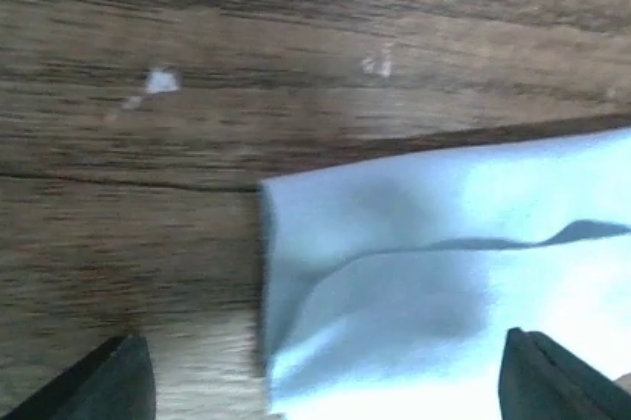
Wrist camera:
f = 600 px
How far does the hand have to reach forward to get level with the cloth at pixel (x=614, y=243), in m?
0.029

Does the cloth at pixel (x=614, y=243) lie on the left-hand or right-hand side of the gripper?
right

